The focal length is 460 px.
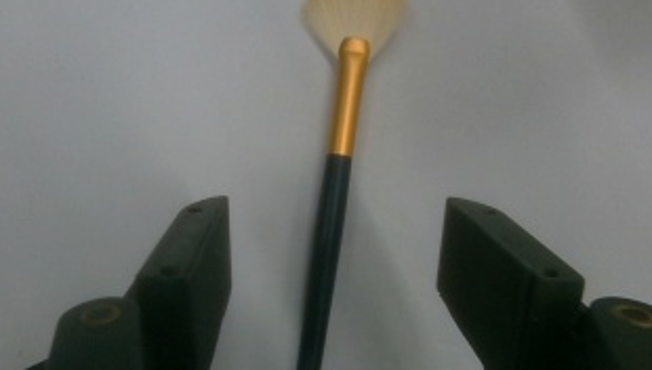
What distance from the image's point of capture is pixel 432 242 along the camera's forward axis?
0.477 feet

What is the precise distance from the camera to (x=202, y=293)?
7.5cm

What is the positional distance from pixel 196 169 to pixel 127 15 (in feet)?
0.17

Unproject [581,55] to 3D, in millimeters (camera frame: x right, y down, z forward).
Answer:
(86, -43, 161)

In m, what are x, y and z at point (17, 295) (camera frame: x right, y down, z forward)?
(-0.088, 0.031, 0.123)

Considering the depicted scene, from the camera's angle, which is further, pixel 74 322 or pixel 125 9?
pixel 125 9

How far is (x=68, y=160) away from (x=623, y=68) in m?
0.18

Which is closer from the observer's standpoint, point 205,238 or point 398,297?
point 205,238

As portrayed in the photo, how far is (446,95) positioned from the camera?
0.15m

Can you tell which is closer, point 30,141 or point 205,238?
point 205,238

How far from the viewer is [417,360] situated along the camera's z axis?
0.461ft

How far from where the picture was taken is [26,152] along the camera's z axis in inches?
5.02

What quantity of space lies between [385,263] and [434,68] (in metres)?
0.07

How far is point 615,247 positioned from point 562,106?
0.162 ft

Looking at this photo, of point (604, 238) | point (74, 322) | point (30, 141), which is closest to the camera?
point (74, 322)

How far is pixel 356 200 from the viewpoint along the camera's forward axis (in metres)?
0.14

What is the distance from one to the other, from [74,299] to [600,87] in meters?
0.18

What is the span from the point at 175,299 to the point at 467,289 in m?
0.06

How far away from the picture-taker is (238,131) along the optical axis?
139mm

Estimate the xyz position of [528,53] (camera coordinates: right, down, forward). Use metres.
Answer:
(0.067, -0.044, 0.158)

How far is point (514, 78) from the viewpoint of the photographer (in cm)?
15.6

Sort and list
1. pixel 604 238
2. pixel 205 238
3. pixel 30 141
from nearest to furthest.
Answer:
pixel 205 238
pixel 30 141
pixel 604 238

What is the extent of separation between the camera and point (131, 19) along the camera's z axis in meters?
0.14
